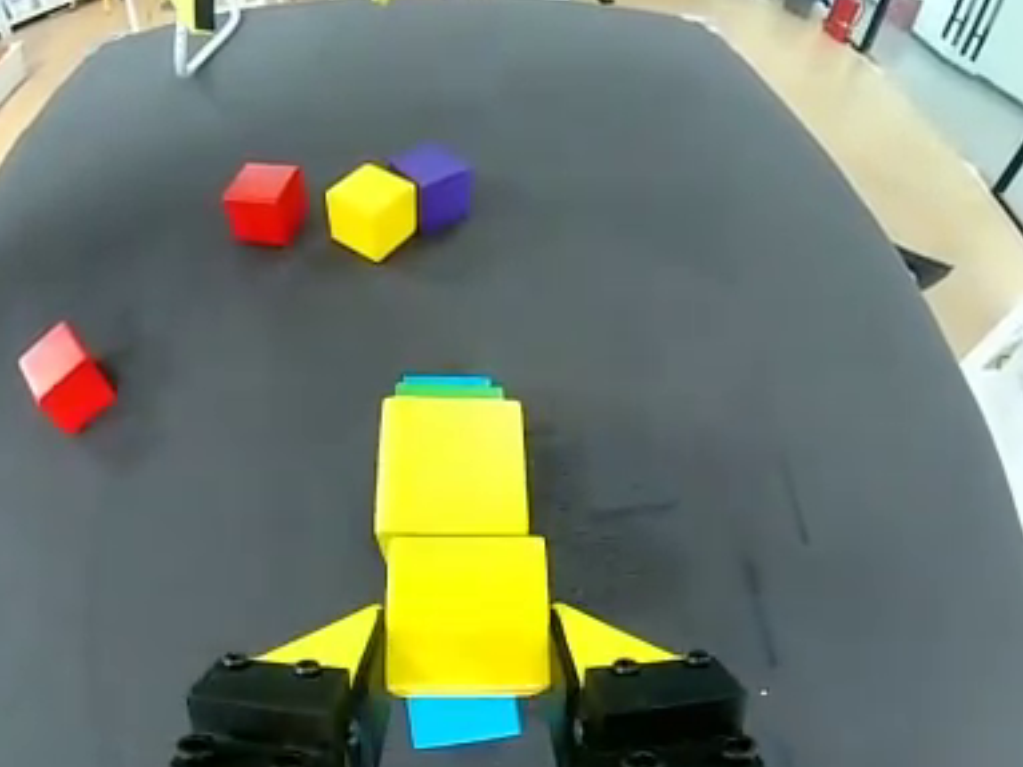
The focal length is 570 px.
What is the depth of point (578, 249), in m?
0.274
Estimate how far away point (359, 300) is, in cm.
24.6
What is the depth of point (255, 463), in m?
0.203
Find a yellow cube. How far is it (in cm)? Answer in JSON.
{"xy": [466, 599], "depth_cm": 10.1}
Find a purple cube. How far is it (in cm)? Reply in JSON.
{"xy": [431, 167], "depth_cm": 25.3}
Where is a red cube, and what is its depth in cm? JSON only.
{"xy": [70, 386], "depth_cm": 18.6}
